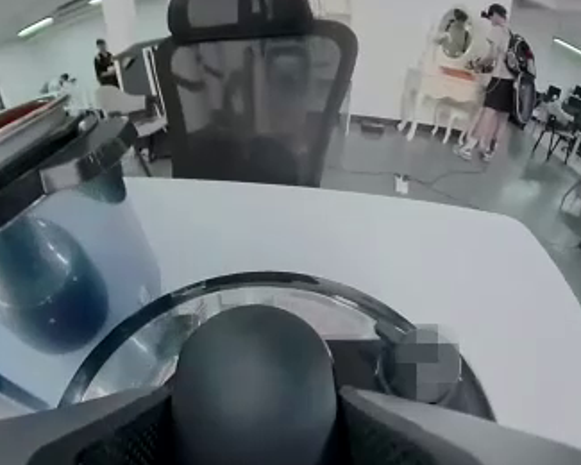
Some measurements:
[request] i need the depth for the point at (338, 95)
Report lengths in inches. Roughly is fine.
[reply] 23
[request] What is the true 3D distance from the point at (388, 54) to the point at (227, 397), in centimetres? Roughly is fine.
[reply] 359
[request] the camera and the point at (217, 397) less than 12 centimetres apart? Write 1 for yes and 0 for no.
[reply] 1
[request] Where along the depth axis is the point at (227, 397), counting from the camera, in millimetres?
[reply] 68
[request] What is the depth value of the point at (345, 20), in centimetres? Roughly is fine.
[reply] 257
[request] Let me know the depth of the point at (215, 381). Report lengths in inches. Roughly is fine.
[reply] 3
